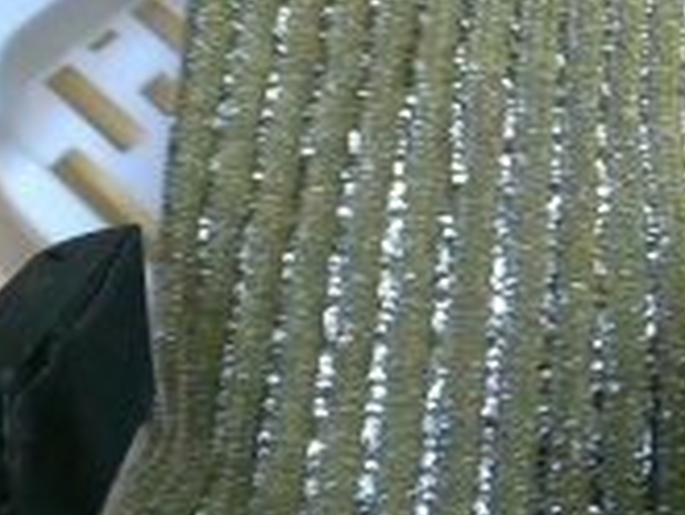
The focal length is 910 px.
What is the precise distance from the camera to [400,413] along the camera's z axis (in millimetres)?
94

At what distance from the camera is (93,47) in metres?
0.136

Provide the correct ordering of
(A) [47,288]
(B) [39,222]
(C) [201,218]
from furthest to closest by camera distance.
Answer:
(B) [39,222]
(C) [201,218]
(A) [47,288]

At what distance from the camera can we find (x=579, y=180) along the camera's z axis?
0.099 metres

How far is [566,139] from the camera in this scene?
0.329 ft

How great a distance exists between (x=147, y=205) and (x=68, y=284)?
52mm

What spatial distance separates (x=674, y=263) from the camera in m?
0.099

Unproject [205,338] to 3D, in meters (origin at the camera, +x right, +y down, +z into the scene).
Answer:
(-0.015, 0.009, 0.098)

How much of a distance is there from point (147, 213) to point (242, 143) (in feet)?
0.116

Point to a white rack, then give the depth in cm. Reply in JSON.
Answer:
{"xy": [60, 85], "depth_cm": 13.3}

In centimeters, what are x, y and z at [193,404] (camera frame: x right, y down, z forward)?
(-1.6, 1.6, 9.7)

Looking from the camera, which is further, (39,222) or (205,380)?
(39,222)

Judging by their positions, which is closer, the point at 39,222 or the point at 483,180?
the point at 483,180

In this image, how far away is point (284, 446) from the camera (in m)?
0.094

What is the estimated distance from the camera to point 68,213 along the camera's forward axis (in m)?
0.128

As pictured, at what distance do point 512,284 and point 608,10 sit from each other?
0.116ft

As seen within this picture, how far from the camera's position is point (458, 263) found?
97 mm
